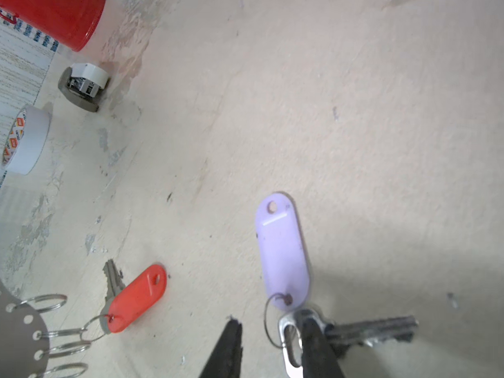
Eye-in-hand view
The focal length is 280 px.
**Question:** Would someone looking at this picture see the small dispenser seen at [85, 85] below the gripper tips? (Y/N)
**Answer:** N

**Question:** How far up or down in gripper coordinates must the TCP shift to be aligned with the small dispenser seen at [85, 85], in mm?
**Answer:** up by 46 mm

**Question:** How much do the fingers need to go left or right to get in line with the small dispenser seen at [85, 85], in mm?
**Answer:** left by 192 mm

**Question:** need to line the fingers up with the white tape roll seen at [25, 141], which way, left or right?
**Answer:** left

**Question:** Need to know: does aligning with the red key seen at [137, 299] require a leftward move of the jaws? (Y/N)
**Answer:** Y

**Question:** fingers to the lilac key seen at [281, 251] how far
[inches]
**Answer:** 1.5 in

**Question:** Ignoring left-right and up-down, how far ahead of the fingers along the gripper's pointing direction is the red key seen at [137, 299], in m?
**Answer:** 0.054 m

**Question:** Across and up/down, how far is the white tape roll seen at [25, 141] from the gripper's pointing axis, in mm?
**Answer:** left by 327 mm; down by 28 mm

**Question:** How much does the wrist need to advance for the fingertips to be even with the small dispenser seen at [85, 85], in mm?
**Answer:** 228 mm

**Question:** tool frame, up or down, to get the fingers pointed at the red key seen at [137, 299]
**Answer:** down

